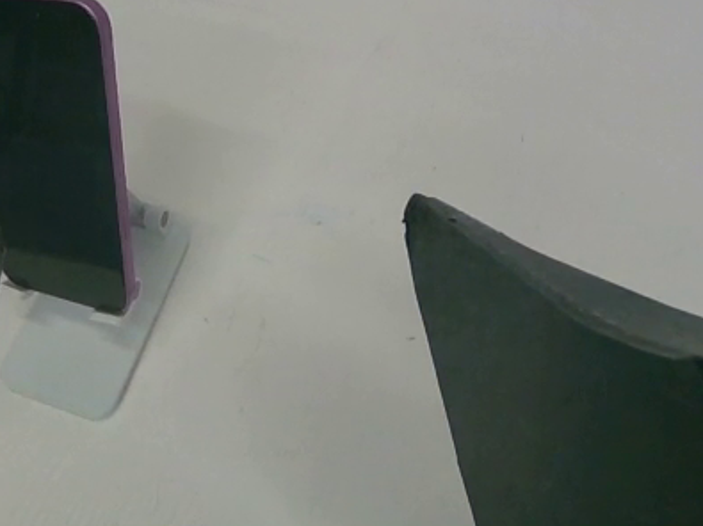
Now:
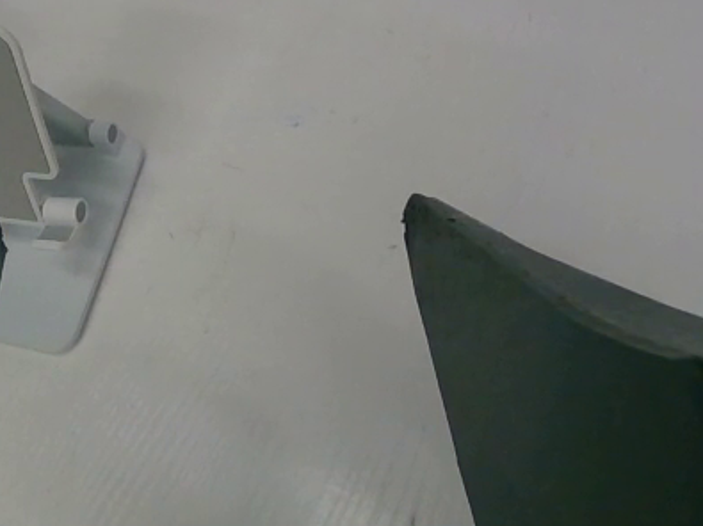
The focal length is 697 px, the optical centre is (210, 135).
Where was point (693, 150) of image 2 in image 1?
[661, 262]
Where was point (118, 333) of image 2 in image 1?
[158, 407]
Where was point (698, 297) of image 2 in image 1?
hidden
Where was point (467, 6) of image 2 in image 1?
[466, 125]
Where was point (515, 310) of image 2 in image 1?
on the gripper
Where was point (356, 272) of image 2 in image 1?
[378, 358]
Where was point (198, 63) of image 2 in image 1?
[226, 160]
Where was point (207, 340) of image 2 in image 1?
[243, 416]
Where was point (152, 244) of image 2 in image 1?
[188, 325]
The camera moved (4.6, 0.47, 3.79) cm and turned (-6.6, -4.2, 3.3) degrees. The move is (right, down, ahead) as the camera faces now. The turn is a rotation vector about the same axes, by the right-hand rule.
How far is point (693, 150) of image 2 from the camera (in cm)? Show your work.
In image 1: (661, 262)
Lens distortion: small
Without the rotation = (661, 262) rotated by (6.6, 4.2, -3.3) degrees = (736, 156)
Disparity in x = 736 − 693 = 43 px
Pixels from centre = 736 − 210 = 526 px
Depth = (focal length × move right − pixels from centre × move ahead) / disparity = (697 × 4.6 − 526 × 3.79) / 43 = (3206.2 − 1993.54) / 43 = 1212.66 / 43 = 28.2 cm
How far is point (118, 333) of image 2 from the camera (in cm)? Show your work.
In image 1: (158, 407)
Lens distortion: small
Without the rotation = (158, 407) rotated by (6.6, 4.2, -3.3) degrees = (223, 319)
Disparity in x = 223 − 118 = 105 px
Pixels from centre = 223 − 210 = 13 px
Depth = (focal length × move right − pixels from centre × move ahead) / disparity = (697 × 4.6 − 13 × 3.79) / 105 = (3206.2 − 49.27) / 105 = 3156.93 / 105 = 30.1 cm
